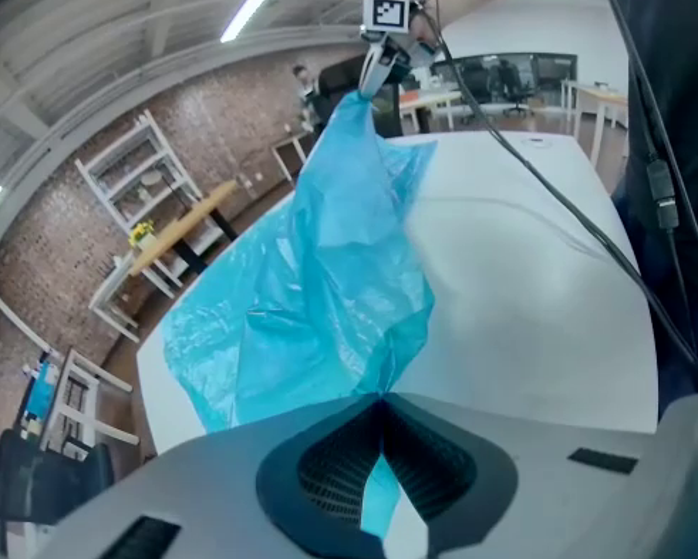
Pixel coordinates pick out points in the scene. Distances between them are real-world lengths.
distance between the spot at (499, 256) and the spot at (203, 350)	13 inches.
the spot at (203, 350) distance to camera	9 inches.
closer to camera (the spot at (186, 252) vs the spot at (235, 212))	The spot at (186, 252).
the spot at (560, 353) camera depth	4 inches.
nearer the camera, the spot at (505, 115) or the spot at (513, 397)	The spot at (513, 397).
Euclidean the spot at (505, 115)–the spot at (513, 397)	210 inches.
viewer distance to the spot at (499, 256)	6 inches.
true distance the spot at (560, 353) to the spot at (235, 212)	160 inches.
